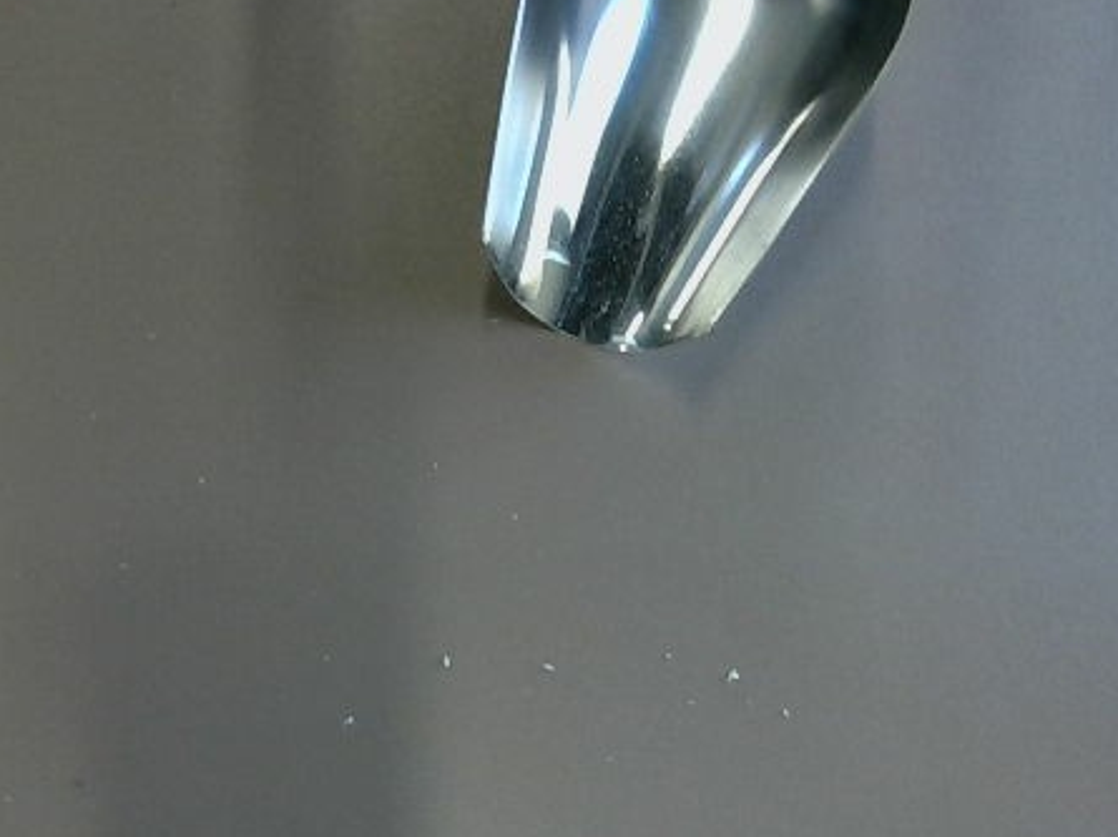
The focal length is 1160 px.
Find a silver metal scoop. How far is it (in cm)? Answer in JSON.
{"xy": [697, 81], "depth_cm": 31.0}
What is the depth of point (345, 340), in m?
0.332
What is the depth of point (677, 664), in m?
0.327
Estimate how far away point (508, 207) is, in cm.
31.0
